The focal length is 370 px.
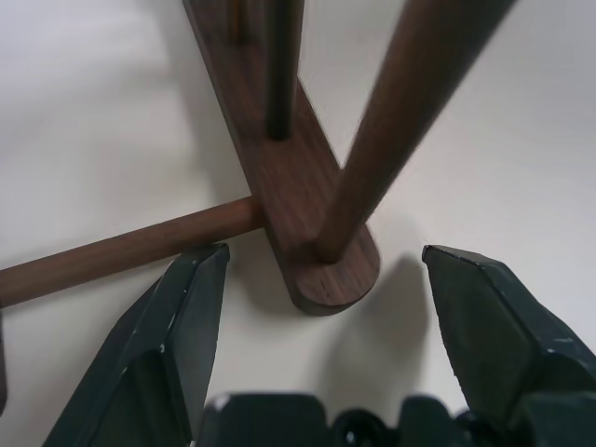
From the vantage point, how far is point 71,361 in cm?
9.0

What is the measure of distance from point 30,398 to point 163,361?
0.173 feet

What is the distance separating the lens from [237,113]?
0.11 meters

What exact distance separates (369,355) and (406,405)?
3.9 cm

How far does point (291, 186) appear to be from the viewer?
100mm

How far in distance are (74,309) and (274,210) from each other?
0.06 metres

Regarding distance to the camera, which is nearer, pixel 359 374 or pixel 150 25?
pixel 359 374

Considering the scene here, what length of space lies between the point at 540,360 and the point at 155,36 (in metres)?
0.15

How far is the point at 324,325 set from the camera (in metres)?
0.10

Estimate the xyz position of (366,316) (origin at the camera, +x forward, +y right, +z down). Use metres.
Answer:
(0.104, 0.019, 0.026)

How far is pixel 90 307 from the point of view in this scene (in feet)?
0.31

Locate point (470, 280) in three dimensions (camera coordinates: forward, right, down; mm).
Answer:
(78, 37, 12)

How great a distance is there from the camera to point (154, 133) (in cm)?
12.1

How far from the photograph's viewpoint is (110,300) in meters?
0.10

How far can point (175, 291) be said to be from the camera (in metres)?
0.07

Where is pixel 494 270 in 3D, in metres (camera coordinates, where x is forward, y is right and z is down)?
(0.075, 0.040, 0.009)

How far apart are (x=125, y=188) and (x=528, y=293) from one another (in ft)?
0.35

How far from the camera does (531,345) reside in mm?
60

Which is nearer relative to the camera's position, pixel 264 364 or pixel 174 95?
pixel 264 364

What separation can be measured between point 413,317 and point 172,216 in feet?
0.25
